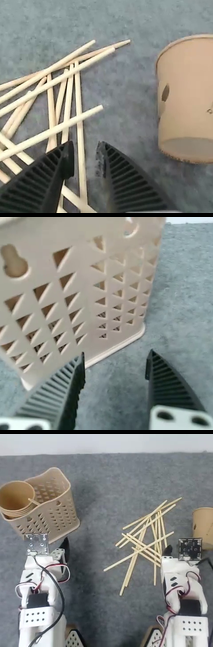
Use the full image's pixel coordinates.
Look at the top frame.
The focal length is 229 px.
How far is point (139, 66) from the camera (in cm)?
24.8
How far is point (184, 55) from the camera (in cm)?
17.6
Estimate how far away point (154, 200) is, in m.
0.09
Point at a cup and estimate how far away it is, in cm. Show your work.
Position in the image: (198, 95)
Opposite edges: (200, 34), (200, 163)
Size in pixels = 163 - 34 = 129 px
Actual size: about 9.8 cm
Distance = focal length * actual size / size in pixels = 229 * 9.8 / 129 = 17.4 cm
